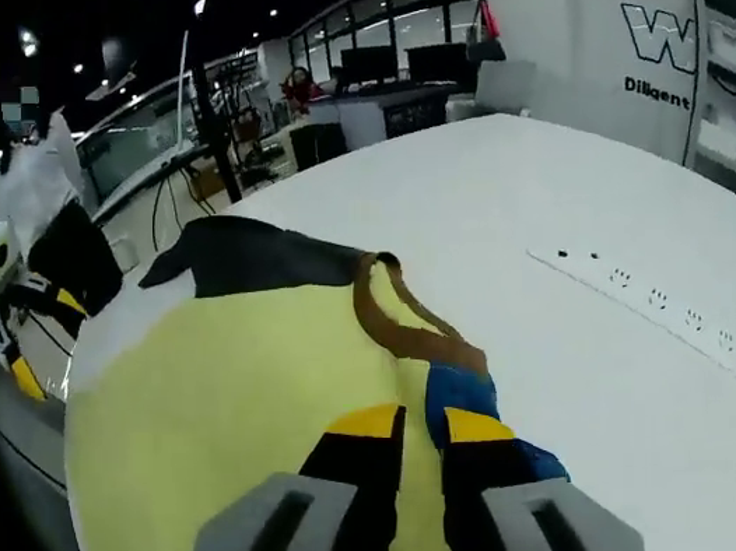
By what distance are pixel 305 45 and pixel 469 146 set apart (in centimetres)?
598.5

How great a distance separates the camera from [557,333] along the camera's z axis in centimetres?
16.9

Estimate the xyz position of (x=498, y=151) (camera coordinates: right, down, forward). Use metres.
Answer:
(0.231, -0.228, 0.464)

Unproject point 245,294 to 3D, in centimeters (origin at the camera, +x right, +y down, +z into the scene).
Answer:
(-12.1, 1.8, 27.3)

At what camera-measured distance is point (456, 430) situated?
0.087m

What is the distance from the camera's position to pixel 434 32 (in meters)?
2.610

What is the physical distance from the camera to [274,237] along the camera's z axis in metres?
0.338

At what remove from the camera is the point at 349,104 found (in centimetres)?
194.3

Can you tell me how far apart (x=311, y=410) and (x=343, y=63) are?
2742mm

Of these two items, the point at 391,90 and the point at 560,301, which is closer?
the point at 560,301

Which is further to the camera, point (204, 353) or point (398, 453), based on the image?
point (204, 353)

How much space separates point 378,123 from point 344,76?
0.847 metres

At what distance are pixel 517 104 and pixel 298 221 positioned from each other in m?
1.971

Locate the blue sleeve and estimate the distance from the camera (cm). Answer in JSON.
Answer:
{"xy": [458, 392], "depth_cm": 14.1}

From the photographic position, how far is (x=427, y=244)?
28.0 cm

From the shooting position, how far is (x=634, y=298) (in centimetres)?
16.7

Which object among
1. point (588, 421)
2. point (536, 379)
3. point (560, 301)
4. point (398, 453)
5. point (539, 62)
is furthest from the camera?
point (539, 62)

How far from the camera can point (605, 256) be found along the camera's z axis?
211 millimetres
